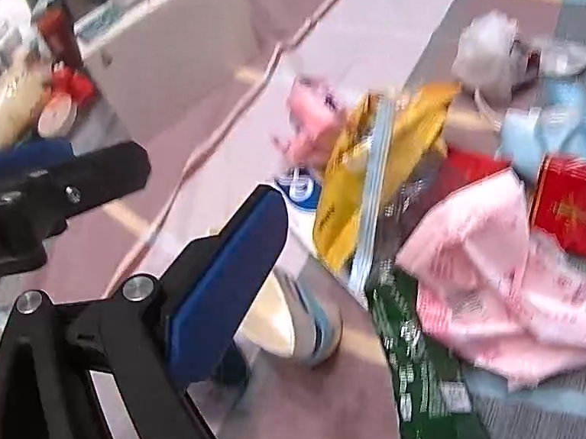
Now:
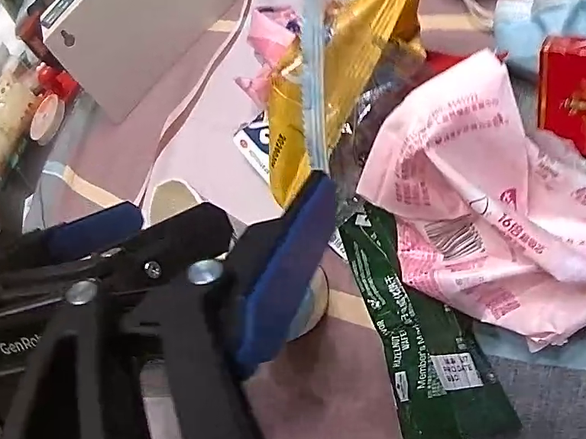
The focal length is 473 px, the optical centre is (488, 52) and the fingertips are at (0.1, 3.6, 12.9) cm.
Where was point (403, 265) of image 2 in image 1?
[421, 317]
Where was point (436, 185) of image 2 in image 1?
[460, 263]
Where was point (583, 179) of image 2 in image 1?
[561, 268]
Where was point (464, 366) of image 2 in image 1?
[461, 395]
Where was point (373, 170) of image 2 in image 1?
[412, 247]
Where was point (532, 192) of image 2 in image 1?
[526, 275]
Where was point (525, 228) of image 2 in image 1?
[521, 301]
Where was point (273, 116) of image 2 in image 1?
[326, 190]
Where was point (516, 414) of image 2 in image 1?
[490, 437]
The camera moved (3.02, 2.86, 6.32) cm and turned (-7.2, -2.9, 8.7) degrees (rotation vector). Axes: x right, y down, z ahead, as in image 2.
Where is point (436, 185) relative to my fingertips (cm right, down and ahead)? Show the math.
Same point in image 1: (460, 263)
Lens distortion: noticeable, but triangulation still works here
Corrected for the turn = (460, 263) rotated by (7.2, 2.9, -8.7) degrees = (511, 195)
Shift in x = 511 - 436 = 75 px
Pixels from centre = 511 - 488 = 23 px
Depth = (focal length × move right - pixels from centre × move ahead) / shift = (473 × 3.02 - 23 × 6.32) / 75 = (1428.46 - 145.36) / 75 = 1283.1 / 75 = 17.1 cm
Right of the camera ≈ -2.0 cm
Down from the camera ≈ 5.0 cm
From the fingertips = (right, down, depth) - fingertips = (-2.0, 5.0, 17.1) - (0.1, 3.6, 12.9) = (-2.1, 1.4, 4.2) cm
Between the fingers? no
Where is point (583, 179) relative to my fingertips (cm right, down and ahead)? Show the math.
Same point in image 1: (561, 268)
Lens distortion: too large to triangulate
Estimated depth ≈ 18.2 cm
Right of the camera ≈ 3.8 cm
Down from the camera ≈ 5.1 cm
From the fingertips = (right, down, depth) - fingertips = (3.8, 5.1, 18.2) - (0.1, 3.6, 12.9) = (3.7, 1.5, 5.3) cm
Between the fingers? no
